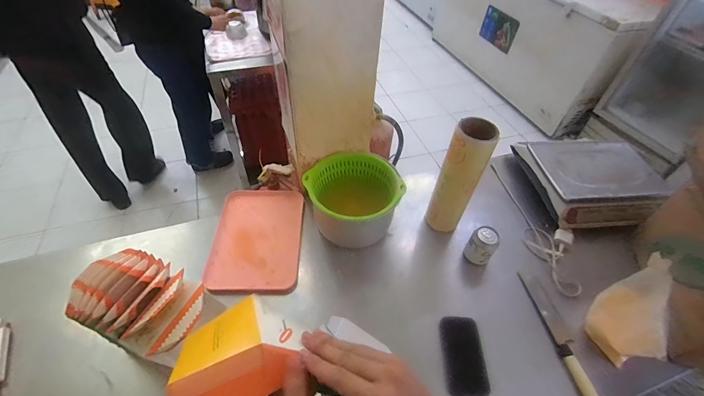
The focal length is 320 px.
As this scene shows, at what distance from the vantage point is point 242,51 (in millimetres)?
1575

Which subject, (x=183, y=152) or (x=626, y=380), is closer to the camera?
(x=626, y=380)

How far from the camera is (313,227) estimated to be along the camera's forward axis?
877 millimetres

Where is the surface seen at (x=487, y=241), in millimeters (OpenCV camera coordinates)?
(328, 106, 787)

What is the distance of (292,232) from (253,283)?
0.169m

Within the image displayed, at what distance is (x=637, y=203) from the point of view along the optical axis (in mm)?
860

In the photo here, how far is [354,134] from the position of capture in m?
0.847

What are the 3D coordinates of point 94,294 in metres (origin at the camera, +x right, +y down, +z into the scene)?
(-0.325, 0.122, 0.409)

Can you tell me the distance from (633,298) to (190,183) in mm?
2312

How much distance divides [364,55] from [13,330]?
37.43 inches

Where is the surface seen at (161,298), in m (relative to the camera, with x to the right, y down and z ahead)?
(-0.246, 0.130, 0.419)

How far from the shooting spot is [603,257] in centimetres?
90.4

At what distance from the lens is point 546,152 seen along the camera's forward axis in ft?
3.304

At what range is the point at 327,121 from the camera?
0.786 m

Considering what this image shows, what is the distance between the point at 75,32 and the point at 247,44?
33.86 inches

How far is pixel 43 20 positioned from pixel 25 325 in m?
1.572

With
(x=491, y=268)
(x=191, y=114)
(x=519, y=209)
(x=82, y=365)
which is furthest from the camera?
(x=191, y=114)

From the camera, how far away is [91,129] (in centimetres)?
186.0

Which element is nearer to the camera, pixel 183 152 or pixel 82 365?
pixel 82 365

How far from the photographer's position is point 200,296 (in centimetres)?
45.4

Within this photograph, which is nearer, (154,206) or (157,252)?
(157,252)

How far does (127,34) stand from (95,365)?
1644 millimetres

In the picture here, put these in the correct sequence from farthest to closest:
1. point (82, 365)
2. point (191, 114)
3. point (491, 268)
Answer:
point (191, 114)
point (491, 268)
point (82, 365)
